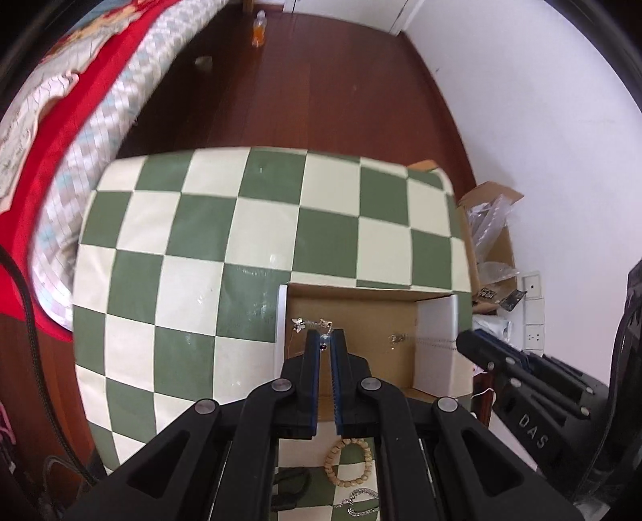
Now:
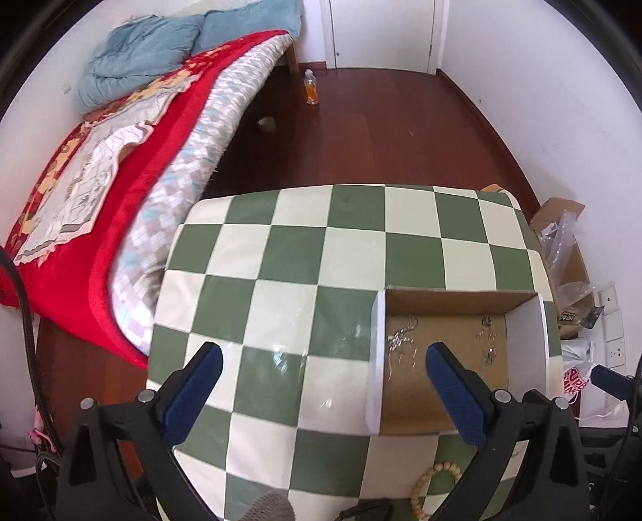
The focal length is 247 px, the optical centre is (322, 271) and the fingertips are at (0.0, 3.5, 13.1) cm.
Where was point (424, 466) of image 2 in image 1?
[333, 439]
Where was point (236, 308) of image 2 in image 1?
[146, 286]
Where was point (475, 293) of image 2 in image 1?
[383, 290]
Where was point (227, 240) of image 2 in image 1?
[137, 209]
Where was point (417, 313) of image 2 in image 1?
[324, 298]
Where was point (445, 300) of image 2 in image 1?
[351, 293]
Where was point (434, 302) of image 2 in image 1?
[339, 293]
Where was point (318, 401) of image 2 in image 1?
[228, 379]
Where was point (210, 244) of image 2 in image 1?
[120, 214]
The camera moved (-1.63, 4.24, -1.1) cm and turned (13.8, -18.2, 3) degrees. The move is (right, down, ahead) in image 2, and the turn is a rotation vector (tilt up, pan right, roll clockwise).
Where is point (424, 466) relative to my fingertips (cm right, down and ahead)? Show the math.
In image 1: (333, 439)
Lens distortion: too large to triangulate
Depth by eye: about 18.5 cm
Right of the camera: about 11.0 cm
Down from the camera: about 20.9 cm
Offset = (right, down, depth) - fingertips = (11.0, 20.9, 18.5) - (0.0, 3.5, 13.1) = (11.0, 17.4, 5.4) cm
Between the fingers? no
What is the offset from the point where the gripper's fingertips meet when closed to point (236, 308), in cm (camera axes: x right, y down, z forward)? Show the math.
In image 1: (146, 286)
Lens distortion: noticeable, but triangulation still works here
With the camera's turn undone = (146, 286) rotated by (-13.8, 18.2, -3) degrees = (243, 348)
Disparity in y = 348 - 308 = 40 px
Pixels from centre = 348 - 271 = 77 px
Depth = (focal length * move down - pixels from centre * move ahead) / disparity = (247 * 4.24 - 77 * (-1.1)) / 40 = (1047.28 - (-84.7)) / 40 = 1131.98 / 40 = 28.3 cm
Right of the camera: about -10.4 cm
Down from the camera: about 4.4 cm
Offset = (right, down, depth) - fingertips = (-10.4, 4.4, 28.3) - (0.0, 3.5, 13.1) = (-10.4, 0.9, 15.2) cm
Between the fingers? no
